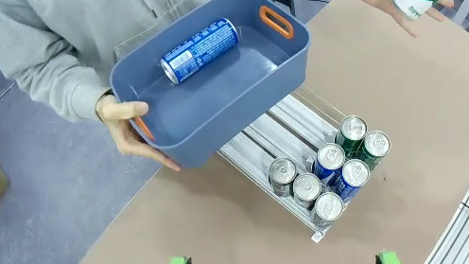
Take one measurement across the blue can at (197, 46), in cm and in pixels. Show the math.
Physical size ≈ 5.4 cm
Opposite edges: (191, 37), (208, 63)
Size in pixels = √((208 − 191)² + (63 − 37)²) = 31 px
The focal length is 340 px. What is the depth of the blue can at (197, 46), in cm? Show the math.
Distance from the camera = focal length × physical size ÷ size in pixels = 340 × 5.4 ÷ 31 = 59.2 cm
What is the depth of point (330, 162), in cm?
60.9
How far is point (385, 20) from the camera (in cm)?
90.2
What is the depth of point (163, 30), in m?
0.526
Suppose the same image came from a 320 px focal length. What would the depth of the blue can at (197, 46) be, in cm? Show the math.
Distance from the camera = focal length × physical size ÷ size in pixels = 320 × 5.4 ÷ 31 = 55.7 cm
